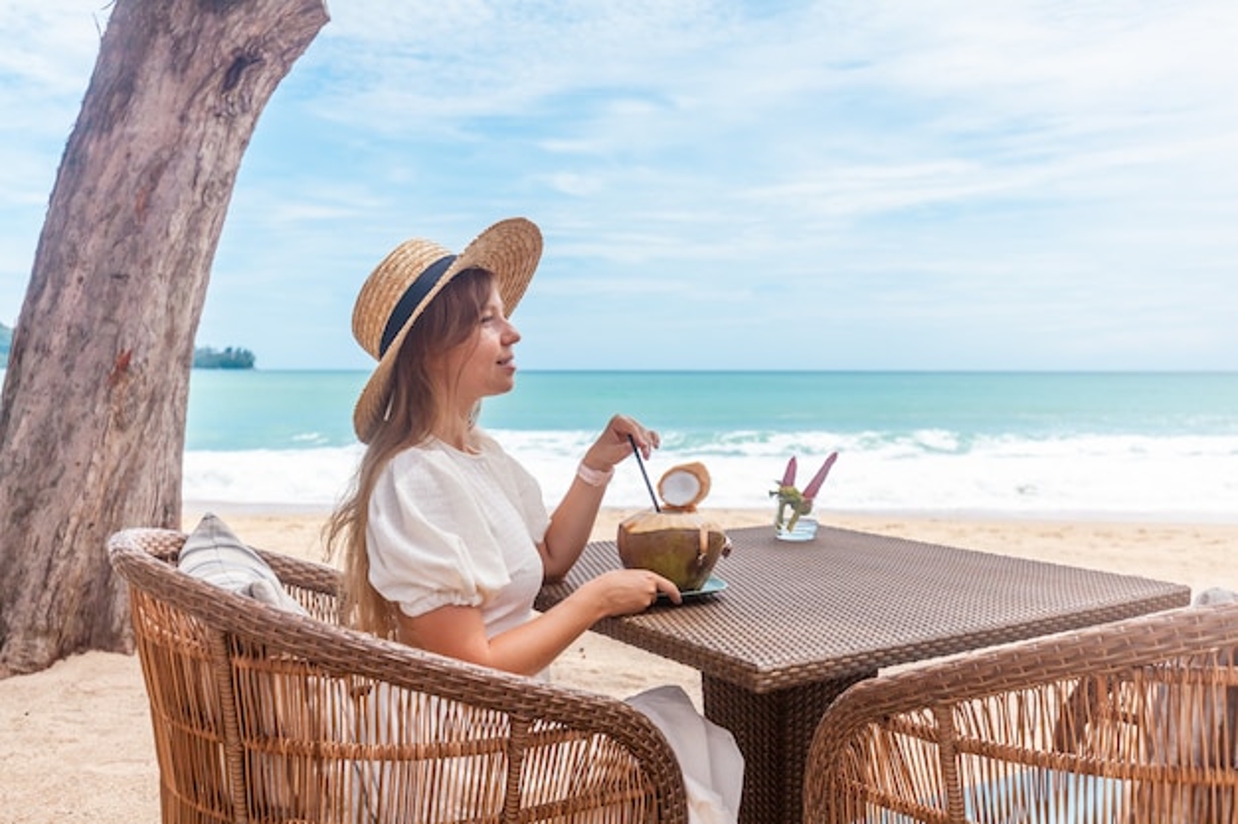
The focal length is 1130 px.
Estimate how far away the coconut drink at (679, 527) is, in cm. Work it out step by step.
Edge pixels: (683, 463), (683, 593)
Real span: about 20.3 cm
Span in pixels = 593 - 463 = 130 px
Distance = focal length * real span / span in pixels = 1130 * 20.3 / 130 = 176.5 cm
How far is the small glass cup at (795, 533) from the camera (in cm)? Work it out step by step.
Edge pixels: (775, 529), (818, 529)
Real span: about 9.3 cm
Span in pixels = 818 - 775 = 43 px
Distance = focal length * real span / span in pixels = 1130 * 9.3 / 43 = 244.4 cm
